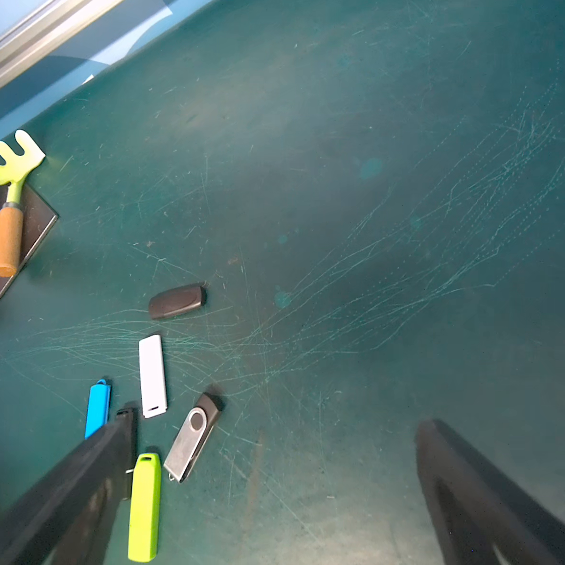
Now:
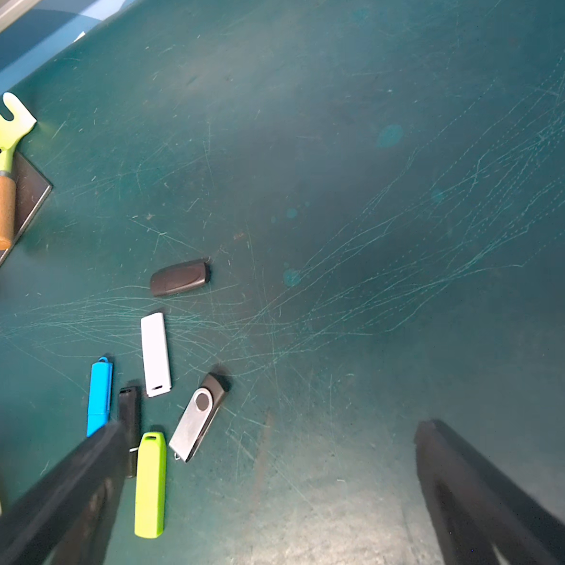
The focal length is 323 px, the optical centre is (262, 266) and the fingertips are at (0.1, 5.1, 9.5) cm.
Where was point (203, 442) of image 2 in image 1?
[197, 463]
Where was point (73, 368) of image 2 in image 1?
[72, 391]
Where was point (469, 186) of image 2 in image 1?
[444, 212]
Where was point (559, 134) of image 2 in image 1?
[521, 166]
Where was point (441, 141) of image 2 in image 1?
[417, 172]
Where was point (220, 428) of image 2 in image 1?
[213, 448]
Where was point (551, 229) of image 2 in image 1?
[518, 251]
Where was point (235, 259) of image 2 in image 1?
[229, 283]
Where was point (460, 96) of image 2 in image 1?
[433, 132]
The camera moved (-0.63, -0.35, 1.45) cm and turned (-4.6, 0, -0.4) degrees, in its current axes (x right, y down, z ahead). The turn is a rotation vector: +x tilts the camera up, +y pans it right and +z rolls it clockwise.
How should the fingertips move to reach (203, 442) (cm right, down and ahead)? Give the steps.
Same point in image 1: (197, 463)
Lens distortion: small, but non-square pixels can throw off triangulation
Depth by eye ≈ 22.8 cm
Right of the camera ≈ -4.2 cm
Down from the camera ≈ 11.6 cm
Offset = (right, down, depth) − fingertips = (-4.2, 11.6, 22.8) − (0.1, 5.1, 9.5) = (-4.3, 6.5, 13.3) cm
Is that point where the fingertips would close? no
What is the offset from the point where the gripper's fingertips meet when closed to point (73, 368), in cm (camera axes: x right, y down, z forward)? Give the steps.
Same point in image 1: (72, 391)
Lens distortion: small
Corrected for the turn = (72, 391) rotated by (4.6, 0, 0.4) degrees = (76, 361)
Disparity in y = 361 − 368 = -7 px, too small to triangulate
Depth by eye ≈ 28.5 cm
Right of the camera ≈ -16.7 cm
Down from the camera ≈ 8.4 cm
Offset = (right, down, depth) − fingertips = (-16.7, 8.4, 28.5) − (0.1, 5.1, 9.5) = (-16.8, 3.3, 19.0) cm
Is that point where the fingertips would close? no
